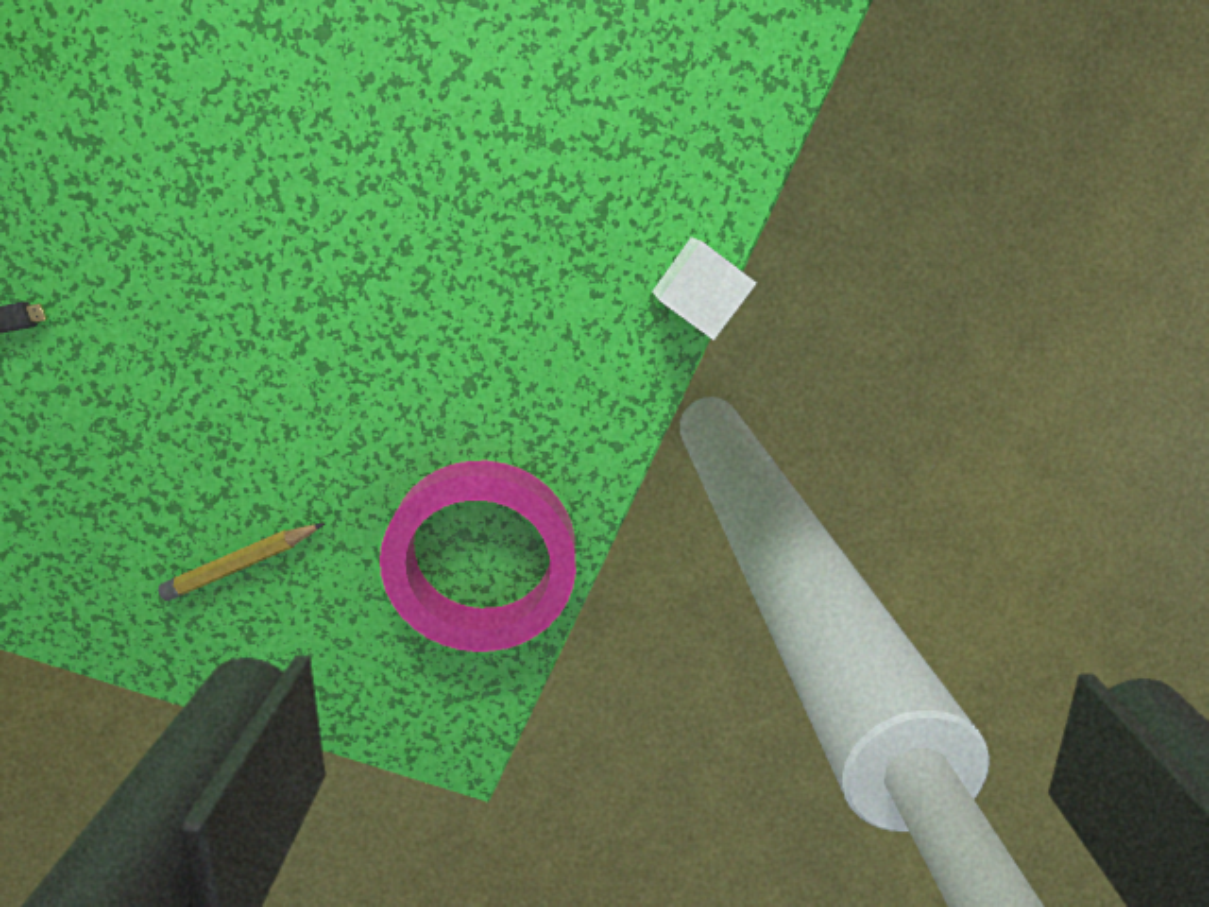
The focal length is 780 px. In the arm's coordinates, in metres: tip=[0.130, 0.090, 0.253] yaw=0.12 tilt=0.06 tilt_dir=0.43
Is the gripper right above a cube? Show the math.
Cube: at (703, 288)
Where the gripper would land: (598, 318)
Offset right in the picture ≈ 0.048 m
Offset up in the picture ≈ 0.019 m
Picture right, in the arm's axes = (cos(yaw), sin(yaw)) = (cos(0.12), sin(0.12)) = (0.993, 0.120)
Picture up, in the arm's axes = (-sin(yaw), cos(yaw)) = (-0.120, 0.993)
Move = offset right · picture right + offset up · picture up = 0.048 · (0.993, 0.120) + 0.019 · (-0.120, 0.993) = (0.045, 0.025) m
Goal = tip + move = (0.130, 0.090) + (0.045, 0.025) = (0.175, 0.115) m
Length of the move = √(0.045² + 0.025²) = 0.051 m
Lined up (within 0.02 m)? 0.051 ≥ 0.02, so no
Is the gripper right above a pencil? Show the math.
Pencil: at (235, 562)
Where the gripper would land: (598, 318)
Offset right in the picture ≈ -0.193 m
Offset up in the picture ≈ -0.131 m
Picture right, in the arm's axes = (cos(yaw), sin(yaw)) = (cos(0.12), sin(0.12)) = (0.993, 0.120)
Picture up, in the arm's axes = (-sin(yaw), cos(yaw)) = (-0.120, 0.993)
Move = offset right · picture right + offset up · picture up = -0.193 · (0.993, 0.120) + (-0.131) · (-0.120, 0.993) = (-0.176, -0.153) m
Goal = tip + move = (0.130, 0.090) + (-0.176, -0.153) = (-0.046, -0.063) m
Length of the move = √((-0.176)² + (-0.153)²) = 0.233 m
Lined up (within 0.02 m)? 0.233 ≥ 0.02, so no
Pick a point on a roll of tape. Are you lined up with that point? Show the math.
Roll of tape: at (454, 615)
Where the gripper would land: (598, 318)
Offset right in the picture ≈ -0.077 m
Offset up in the picture ≈ -0.162 m
Picture right, in the arm's axes = (cos(yaw), sin(yaw)) = (cos(0.12), sin(0.12)) = (0.993, 0.120)
Picture up, in the arm's axes = (-sin(yaw), cos(yaw)) = (-0.120, 0.993)
Move = offset right · picture right + offset up · picture up = -0.077 · (0.993, 0.120) + (-0.162) · (-0.120, 0.993) = (-0.057, -0.170) m
Goal = tip + move = (0.130, 0.090) + (-0.057, -0.170) = (0.073, -0.080) m
Length of the move = √((-0.057)² + (-0.170)²) = 0.179 m
Lined up (within 0.02 m)? 0.179 ≥ 0.02, so no
